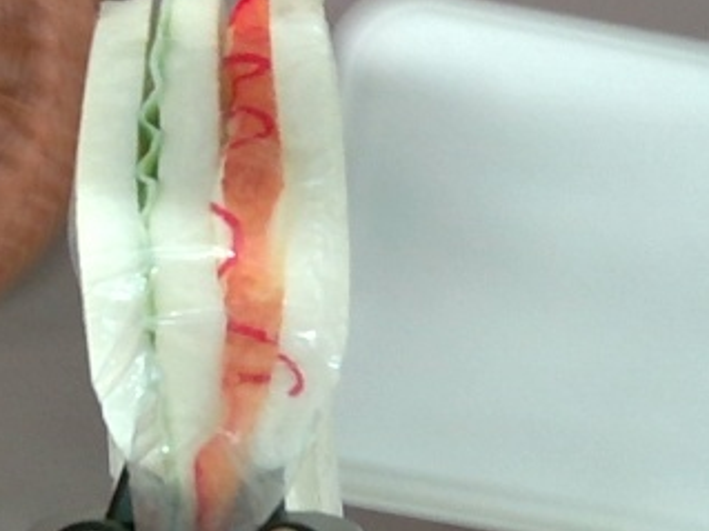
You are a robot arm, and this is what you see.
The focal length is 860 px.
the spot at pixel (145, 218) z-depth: 5.2 inches
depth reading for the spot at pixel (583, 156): 16.2 inches
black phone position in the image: not in view
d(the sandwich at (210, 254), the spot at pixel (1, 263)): 10.8 inches
